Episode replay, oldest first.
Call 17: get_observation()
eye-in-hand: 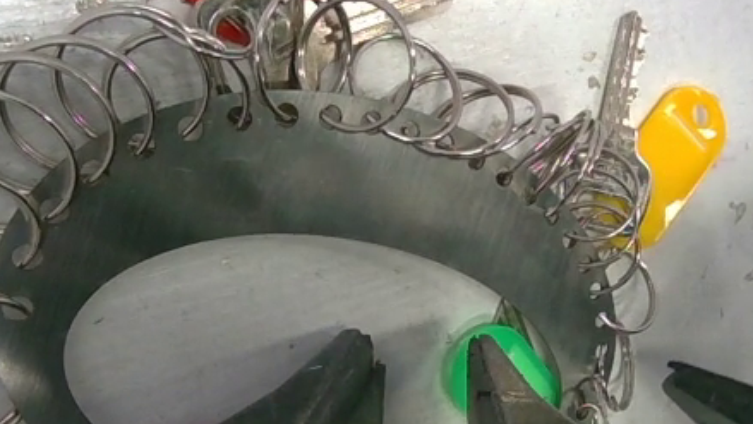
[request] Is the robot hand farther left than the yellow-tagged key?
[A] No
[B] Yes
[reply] [B]
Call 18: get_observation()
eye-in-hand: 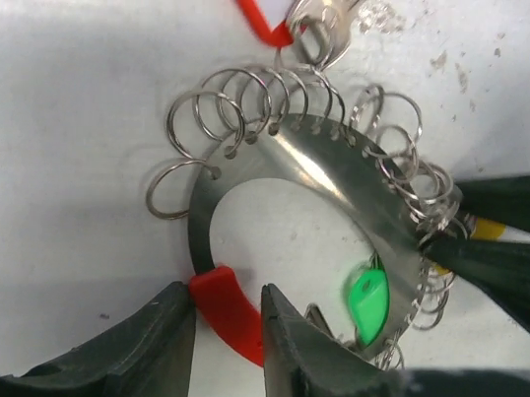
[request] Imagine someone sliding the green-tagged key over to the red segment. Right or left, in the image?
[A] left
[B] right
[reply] [A]
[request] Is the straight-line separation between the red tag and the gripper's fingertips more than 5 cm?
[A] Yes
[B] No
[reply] [A]
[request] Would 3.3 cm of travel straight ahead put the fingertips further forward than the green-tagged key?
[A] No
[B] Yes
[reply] [B]
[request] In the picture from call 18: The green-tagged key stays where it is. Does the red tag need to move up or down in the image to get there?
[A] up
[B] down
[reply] [B]
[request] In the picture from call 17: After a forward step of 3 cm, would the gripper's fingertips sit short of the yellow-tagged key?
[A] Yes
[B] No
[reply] [A]
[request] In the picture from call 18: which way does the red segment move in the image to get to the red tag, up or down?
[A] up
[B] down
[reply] [A]
